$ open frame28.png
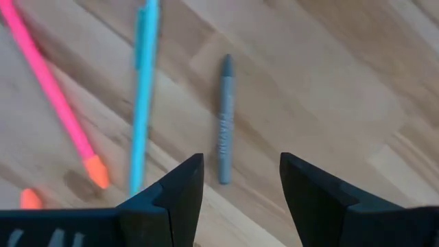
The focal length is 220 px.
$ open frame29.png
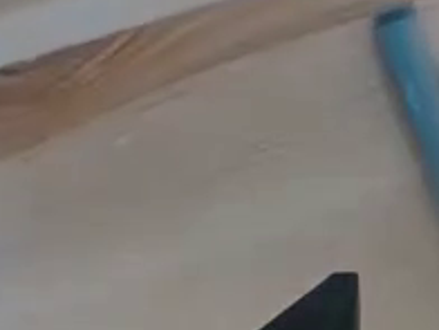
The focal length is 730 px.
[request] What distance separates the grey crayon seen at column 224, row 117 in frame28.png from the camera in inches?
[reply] 6.0
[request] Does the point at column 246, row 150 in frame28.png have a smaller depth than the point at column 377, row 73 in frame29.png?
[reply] no
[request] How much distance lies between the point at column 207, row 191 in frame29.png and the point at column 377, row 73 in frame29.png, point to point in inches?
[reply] 1.6
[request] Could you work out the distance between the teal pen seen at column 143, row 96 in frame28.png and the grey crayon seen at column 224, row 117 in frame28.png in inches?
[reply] 2.2
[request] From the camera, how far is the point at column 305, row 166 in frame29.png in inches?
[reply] 5.6
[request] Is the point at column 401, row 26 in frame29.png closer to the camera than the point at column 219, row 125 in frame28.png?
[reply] yes
